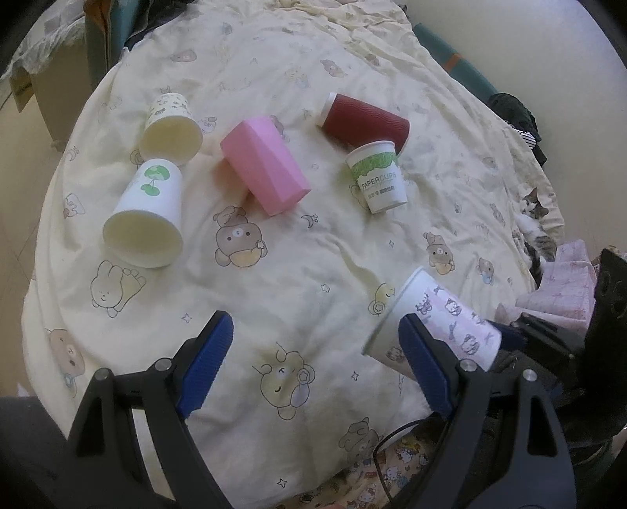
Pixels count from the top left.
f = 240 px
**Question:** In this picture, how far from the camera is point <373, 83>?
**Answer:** 0.459 metres

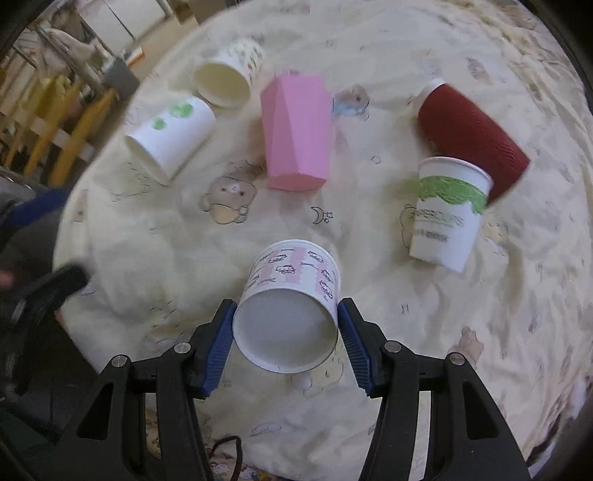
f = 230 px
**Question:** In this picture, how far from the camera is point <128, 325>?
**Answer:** 0.178 metres

